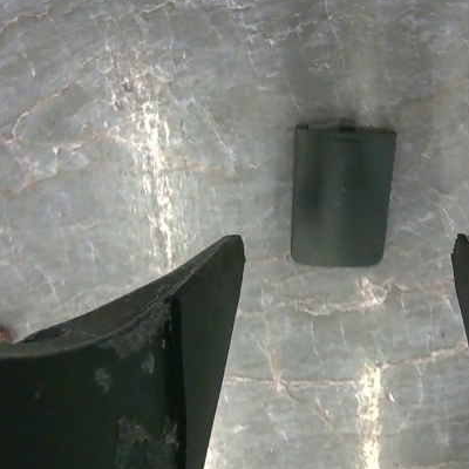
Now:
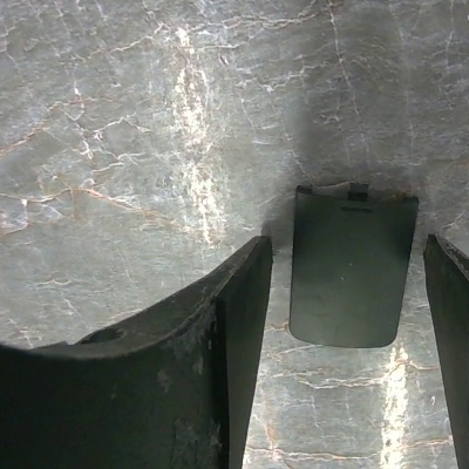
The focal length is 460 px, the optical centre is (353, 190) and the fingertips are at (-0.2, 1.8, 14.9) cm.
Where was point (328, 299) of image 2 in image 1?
[325, 224]
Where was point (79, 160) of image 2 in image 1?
[106, 109]
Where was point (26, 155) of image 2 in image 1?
[59, 106]
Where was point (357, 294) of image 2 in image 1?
[349, 218]
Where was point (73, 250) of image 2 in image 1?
[97, 194]
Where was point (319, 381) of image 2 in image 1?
[317, 308]
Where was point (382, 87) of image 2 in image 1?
[363, 39]
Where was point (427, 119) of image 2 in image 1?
[400, 64]
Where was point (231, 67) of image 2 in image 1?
[240, 24]
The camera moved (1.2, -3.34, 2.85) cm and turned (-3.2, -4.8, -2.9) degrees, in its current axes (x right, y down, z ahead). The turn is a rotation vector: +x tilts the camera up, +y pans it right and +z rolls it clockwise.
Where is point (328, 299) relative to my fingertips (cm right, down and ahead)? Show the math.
In image 1: (325, 224)
Lens distortion: small
Corrected for the turn = (325, 224) rotated by (3.2, 4.8, 2.9) degrees = (363, 198)
Shift in y = 198 − 299 = -101 px
Pixels from centre = 198 − 190 = 8 px
Depth = (focal length × move down − pixels from centre × move ahead) / shift = (460 × (-3.34) − 8 × 2.85) / (-101) = (-1536.4 − 22.8) / (-101) = -1559.2 / (-101) = 15.4 cm
Right of the camera = (x − centre x) × depth / focal length = (328 − 353) × 15.4 / 460 = -0.8 cm
Down from the camera = (y − centre y) × depth / focal length = (299 − 190) × 15.4 / 460 = 3.6 cm
From the fingertips = (right, down, depth) − fingertips = (-0.8, 3.6, 15.4) − (-0.2, 1.8, 14.9) = (-0.6, 1.8, 0.5) cm
Between the fingers? maybe
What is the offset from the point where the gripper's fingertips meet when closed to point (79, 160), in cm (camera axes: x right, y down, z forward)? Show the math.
In image 1: (106, 109)
Lens distortion: small
Corrected for the turn = (106, 109) rotated by (3.2, 4.8, 2.9) degrees = (156, 75)
Shift in y = 75 − 160 = -85 px
Pixels from centre = 75 − 190 = -115 px
Depth = (focal length × move down − pixels from centre × move ahead) / shift = (460 × (-3.34) − (-115) × 2.85) / (-85) = (-1536.4 − (-327.75)) / (-85) = -1208.65 / (-85) = 14.2 cm
Right of the camera ≈ -8.6 cm
Down from the camera ≈ -1.0 cm
From the fingertips = (right, down, depth) − fingertips = (-8.6, -1.0, 14.2) − (-0.2, 1.8, 14.9) = (-8.4, -2.8, -0.7) cm
Between the fingers? no
